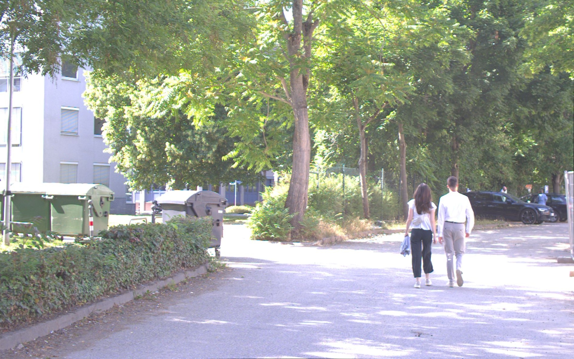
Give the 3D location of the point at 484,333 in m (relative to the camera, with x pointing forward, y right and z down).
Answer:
(11.57, 2.25, 1.77)

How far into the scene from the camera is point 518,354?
10.1m

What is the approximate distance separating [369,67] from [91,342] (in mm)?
19855

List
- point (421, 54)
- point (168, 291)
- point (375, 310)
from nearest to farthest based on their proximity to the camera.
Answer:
point (375, 310)
point (168, 291)
point (421, 54)

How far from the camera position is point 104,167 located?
5985 cm

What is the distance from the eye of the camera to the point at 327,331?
36.9ft

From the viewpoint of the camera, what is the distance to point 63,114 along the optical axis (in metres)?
57.1

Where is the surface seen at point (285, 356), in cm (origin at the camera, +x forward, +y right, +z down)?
(937, 1, 164)

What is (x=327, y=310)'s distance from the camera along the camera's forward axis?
1306cm

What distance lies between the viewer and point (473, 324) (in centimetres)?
1233

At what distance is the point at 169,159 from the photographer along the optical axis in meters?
42.4

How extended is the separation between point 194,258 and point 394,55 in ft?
51.2

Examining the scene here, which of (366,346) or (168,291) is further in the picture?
(168,291)

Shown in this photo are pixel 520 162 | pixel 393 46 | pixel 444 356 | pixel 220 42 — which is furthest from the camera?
pixel 520 162

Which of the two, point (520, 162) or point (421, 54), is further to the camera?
point (520, 162)

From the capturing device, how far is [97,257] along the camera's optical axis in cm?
1171

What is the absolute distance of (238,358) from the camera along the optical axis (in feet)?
29.8

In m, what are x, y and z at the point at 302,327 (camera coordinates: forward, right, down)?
(11.37, 0.20, 1.68)

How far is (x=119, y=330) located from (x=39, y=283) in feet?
3.84

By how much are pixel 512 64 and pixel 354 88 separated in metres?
7.78

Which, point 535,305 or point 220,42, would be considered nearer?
point 535,305

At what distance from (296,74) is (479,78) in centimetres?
1138

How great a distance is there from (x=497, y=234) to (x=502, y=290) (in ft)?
55.1
